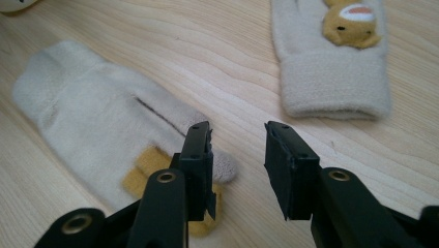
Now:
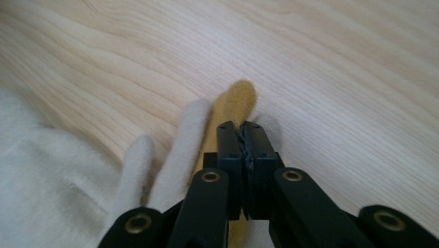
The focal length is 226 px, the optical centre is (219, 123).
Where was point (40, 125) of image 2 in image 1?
[105, 60]
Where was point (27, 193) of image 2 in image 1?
[101, 97]
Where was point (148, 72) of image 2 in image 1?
[185, 31]
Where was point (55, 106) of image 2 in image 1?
[110, 57]
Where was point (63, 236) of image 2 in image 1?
[130, 125]
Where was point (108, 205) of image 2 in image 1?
[162, 109]
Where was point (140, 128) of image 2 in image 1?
[181, 67]
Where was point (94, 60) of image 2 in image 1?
[141, 25]
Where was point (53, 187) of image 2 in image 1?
[120, 93]
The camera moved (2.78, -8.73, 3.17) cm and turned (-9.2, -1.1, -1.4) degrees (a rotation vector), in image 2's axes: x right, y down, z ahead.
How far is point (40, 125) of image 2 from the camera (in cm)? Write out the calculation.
Match in image 1: (105, 60)
Lens distortion: small
With the camera's turn undone = (105, 60) rotated by (9.2, 1.1, 1.4) degrees = (106, 17)
Parallax in y = 17 - 125 = -108 px
Pixels from centre = 17 - 123 = -106 px
Depth = (focal length × move down - pixels from centre × move ahead) / parallax = (226 × (-8.73) - (-106) × 3.17) / (-108) = (-1972.98 - (-336.02)) / (-108) = -1636.96 / (-108) = 15.2 cm
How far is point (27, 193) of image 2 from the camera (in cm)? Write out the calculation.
Match in image 1: (101, 97)
Lens distortion: small
With the camera's turn undone = (101, 97) rotated by (9.2, 1.1, 1.4) degrees = (104, 57)
Parallax in y = 57 - 193 = -136 px
Pixels from centre = 57 - 123 = -66 px
Depth = (focal length × move down - pixels from centre × move ahead) / parallax = (226 × (-8.73) - (-66) × 3.17) / (-136) = (-1972.98 - (-209.22)) / (-136) = -1763.76 / (-136) = 13.0 cm
